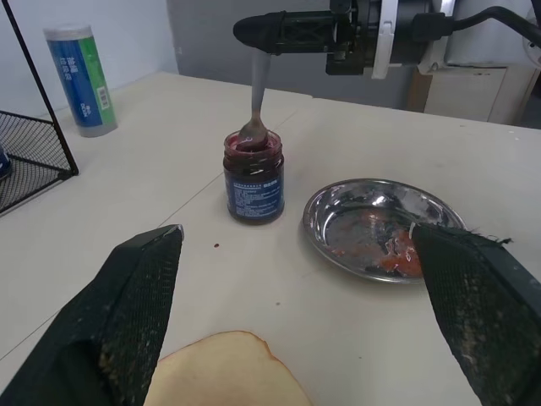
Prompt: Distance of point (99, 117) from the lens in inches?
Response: 19.0

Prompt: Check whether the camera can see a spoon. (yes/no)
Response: yes

